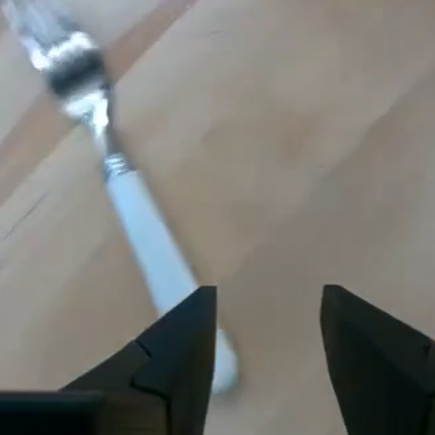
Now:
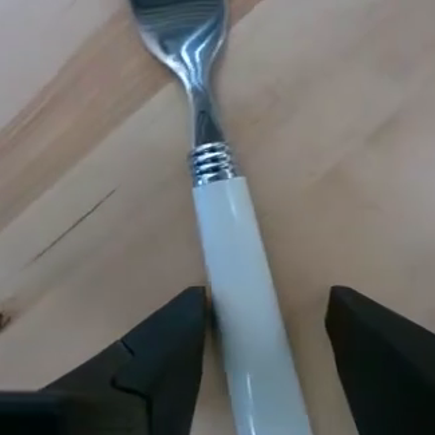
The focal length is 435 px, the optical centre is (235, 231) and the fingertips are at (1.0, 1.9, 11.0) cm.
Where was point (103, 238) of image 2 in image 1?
[41, 226]
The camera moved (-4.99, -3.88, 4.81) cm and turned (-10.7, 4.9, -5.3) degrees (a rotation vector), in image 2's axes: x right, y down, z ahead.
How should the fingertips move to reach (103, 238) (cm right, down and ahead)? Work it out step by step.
Match in image 1: (41, 226)
Lens distortion: small
Corrected for the turn = (41, 226) rotated by (10.7, -4.9, 5.3) degrees = (-6, 120)
Shift in y = 120 - 238 = -118 px
Pixels from centre = 120 - 231 = -111 px
Depth = (focal length * move down - pixels from centre * move ahead) / shift = (435 * (-3.88) - (-111) * 4.81) / (-118) = (-1687.8 - (-533.91)) / (-118) = -1153.89 / (-118) = 9.8 cm
Right of the camera = (x - centre x) * depth / focal length = (103 - 235) * 9.8 / 435 = -3.0 cm
Down from the camera = (y - centre y) * depth / focal length = (238 - 231) * 9.8 / 435 = 0.2 cm
Offset = (right, down, depth) - fingertips = (-3.0, 0.2, 9.8) - (1.0, 1.9, 11.0) = (-4.0, -1.7, -1.2) cm
Would the fingertips close on that exact spot? no
